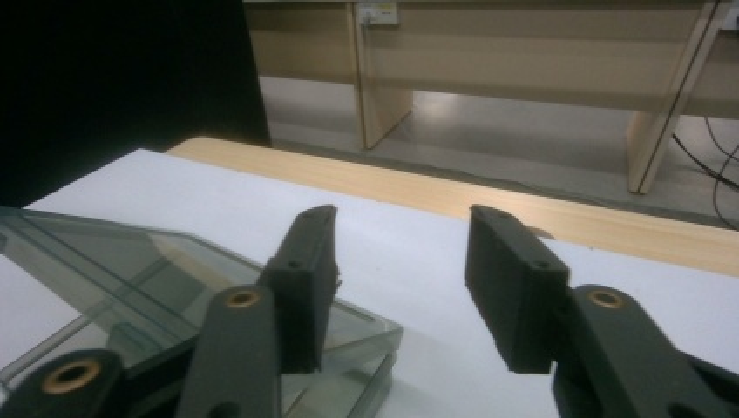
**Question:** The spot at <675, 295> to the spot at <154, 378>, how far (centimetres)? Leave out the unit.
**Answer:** 34.1

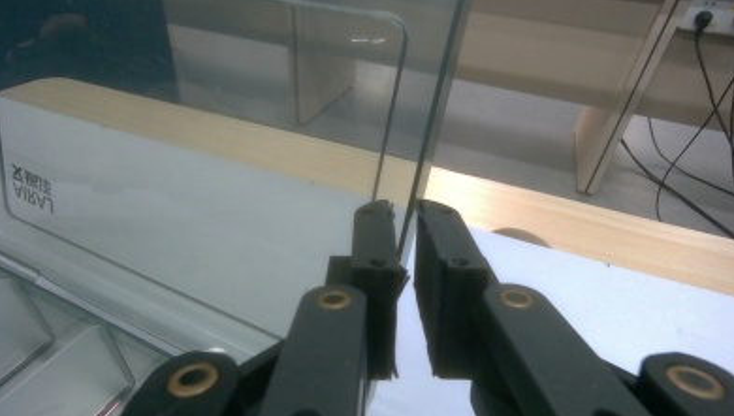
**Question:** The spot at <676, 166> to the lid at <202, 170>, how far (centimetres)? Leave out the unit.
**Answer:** 206.4

